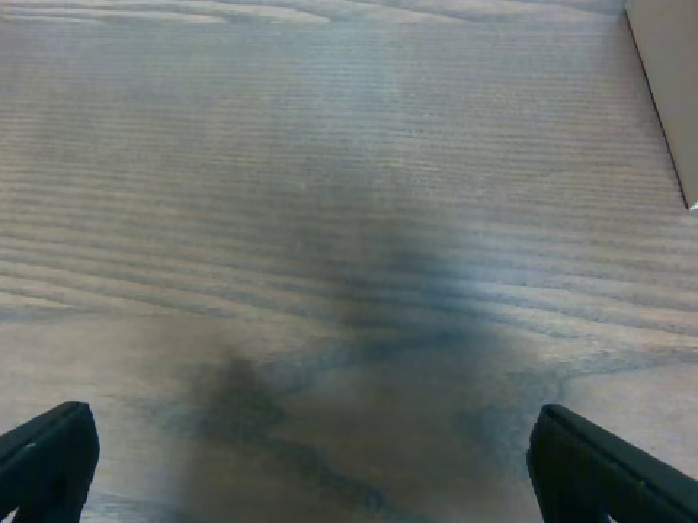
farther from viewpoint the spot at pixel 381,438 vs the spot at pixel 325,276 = the spot at pixel 325,276
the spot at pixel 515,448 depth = 168 mm
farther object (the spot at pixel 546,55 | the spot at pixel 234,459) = the spot at pixel 546,55
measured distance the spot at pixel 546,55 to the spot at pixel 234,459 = 245 mm
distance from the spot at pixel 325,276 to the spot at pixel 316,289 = 7 mm
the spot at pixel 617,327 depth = 187 mm
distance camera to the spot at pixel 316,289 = 194 mm
